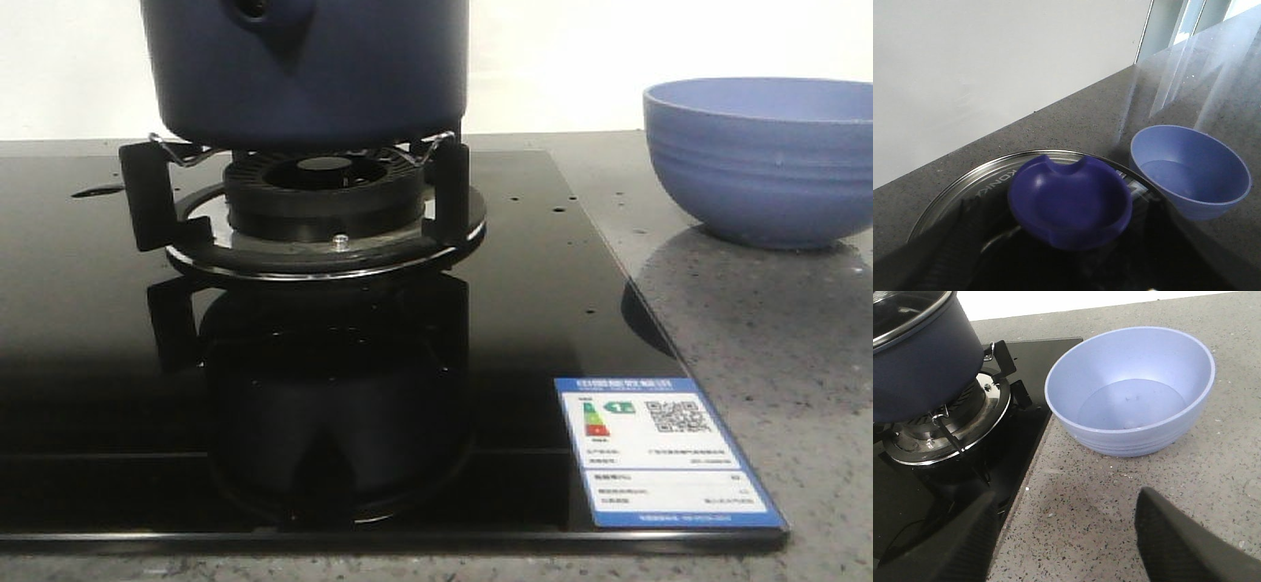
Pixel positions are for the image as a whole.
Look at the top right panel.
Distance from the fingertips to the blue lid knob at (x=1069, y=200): 4.0 cm.
